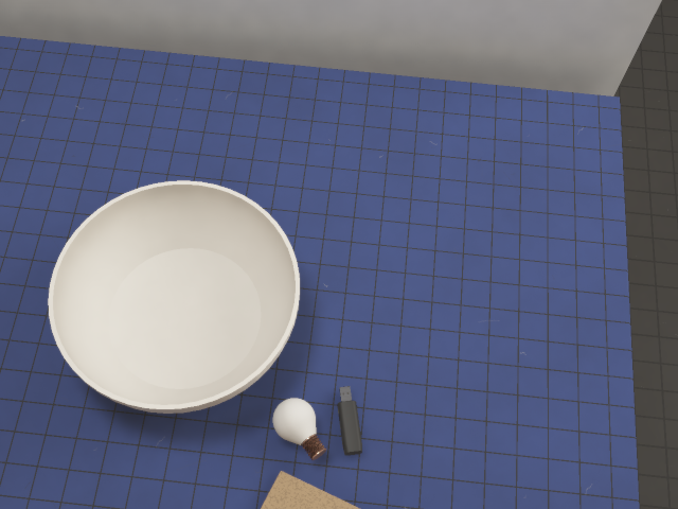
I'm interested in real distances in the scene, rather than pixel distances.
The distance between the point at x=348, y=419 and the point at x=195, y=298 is 15.7 cm.
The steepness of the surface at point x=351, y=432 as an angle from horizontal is 0 deg.
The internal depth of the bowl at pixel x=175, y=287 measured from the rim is 5.4 cm.
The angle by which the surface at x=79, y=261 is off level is 70 deg.
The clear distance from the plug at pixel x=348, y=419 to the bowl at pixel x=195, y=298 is 5.6 cm.
